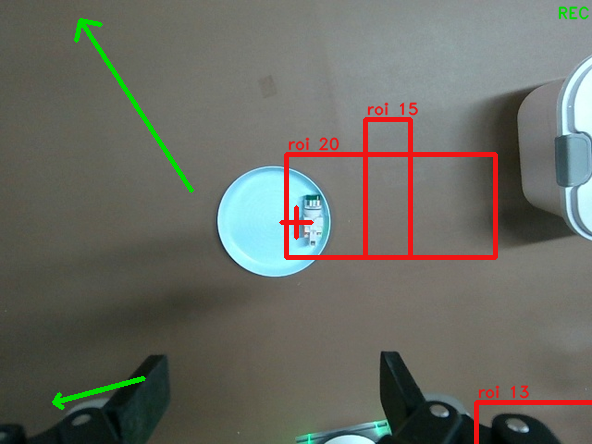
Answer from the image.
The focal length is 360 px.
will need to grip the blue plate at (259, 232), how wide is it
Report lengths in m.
about 0.188 metres

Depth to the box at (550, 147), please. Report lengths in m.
about 0.471 metres

